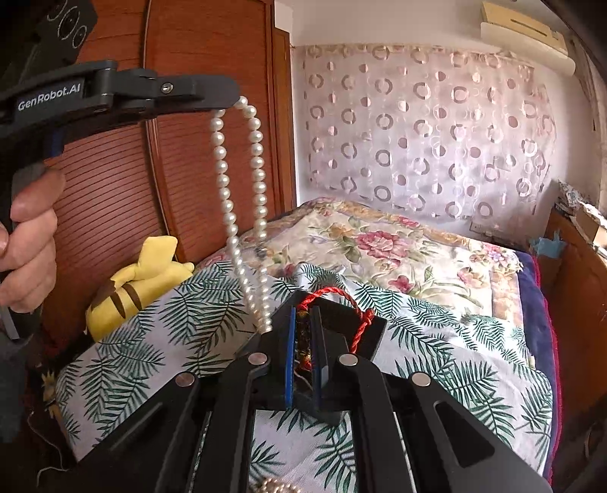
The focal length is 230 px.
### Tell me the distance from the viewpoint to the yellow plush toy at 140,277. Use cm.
56.1 cm, roughly.

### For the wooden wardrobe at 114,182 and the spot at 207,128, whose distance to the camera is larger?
Looks like the spot at 207,128.

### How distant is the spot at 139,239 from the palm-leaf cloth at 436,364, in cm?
Roughly 99.1 cm.

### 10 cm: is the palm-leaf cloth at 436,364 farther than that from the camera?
Yes.

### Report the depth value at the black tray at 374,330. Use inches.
I'd estimate 10.0 in.

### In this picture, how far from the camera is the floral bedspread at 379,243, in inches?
That's 42.7 in.

